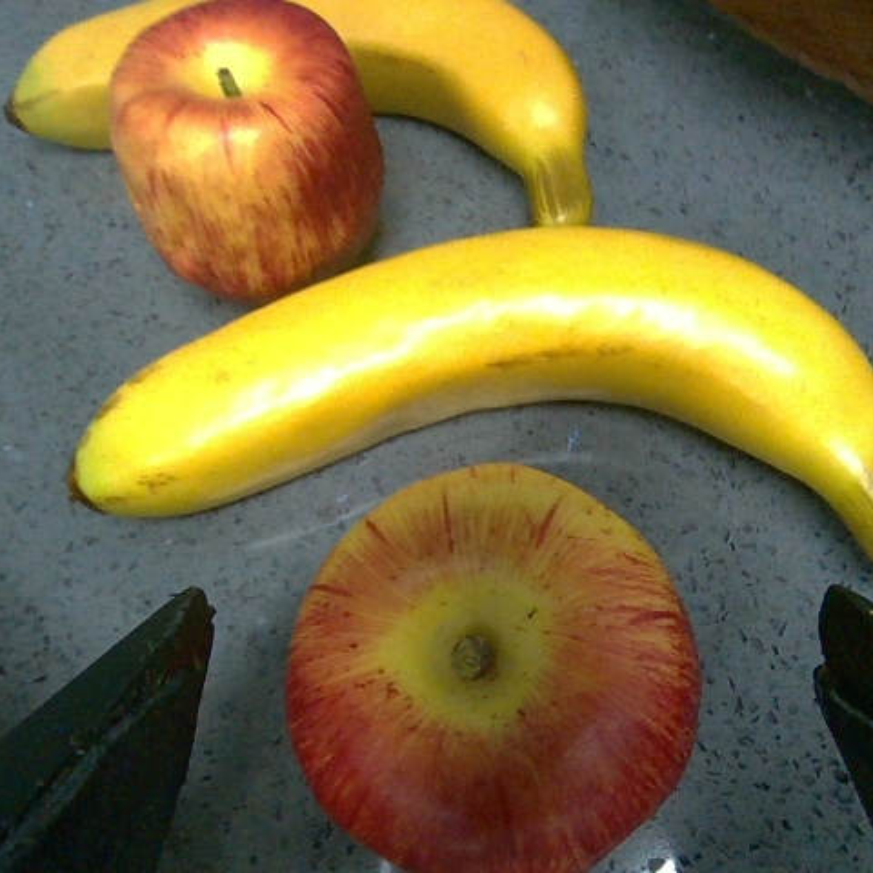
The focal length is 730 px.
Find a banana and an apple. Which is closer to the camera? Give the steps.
Banana: at (668, 326), depth ≈ 15.7 cm
Apple: at (495, 659), depth ≈ 10.8 cm
Depths: 10.8 < 15.7
Answer: apple
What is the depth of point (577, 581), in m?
0.108
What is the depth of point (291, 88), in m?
0.160
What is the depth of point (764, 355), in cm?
15.4
